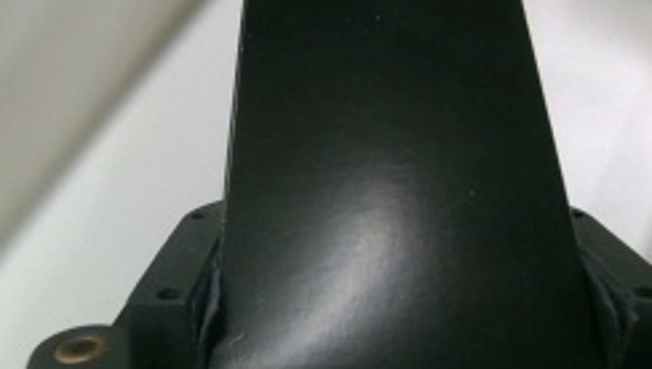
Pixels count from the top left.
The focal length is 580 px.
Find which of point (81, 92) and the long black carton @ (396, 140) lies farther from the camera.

It's point (81, 92).

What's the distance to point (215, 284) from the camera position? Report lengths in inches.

About 3.2 inches from the camera.

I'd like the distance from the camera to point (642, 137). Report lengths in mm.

That's 195 millimeters.

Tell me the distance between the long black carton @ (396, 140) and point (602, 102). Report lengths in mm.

~139 millimeters

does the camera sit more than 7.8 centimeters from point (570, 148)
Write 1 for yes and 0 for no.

1

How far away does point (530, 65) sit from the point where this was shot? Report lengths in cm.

That's 10.1 centimeters.

